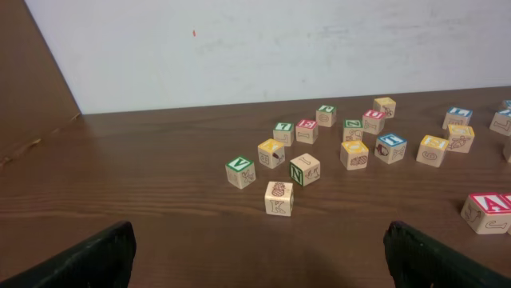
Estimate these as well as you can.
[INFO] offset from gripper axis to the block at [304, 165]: right by 0.063 m / down by 0.105 m
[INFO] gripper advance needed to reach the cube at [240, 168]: 0.235 m
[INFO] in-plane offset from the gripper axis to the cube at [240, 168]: left by 0.023 m / down by 0.114 m
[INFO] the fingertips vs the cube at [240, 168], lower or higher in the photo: lower
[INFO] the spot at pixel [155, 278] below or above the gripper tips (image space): below
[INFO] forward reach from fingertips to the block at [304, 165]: 0.229 m
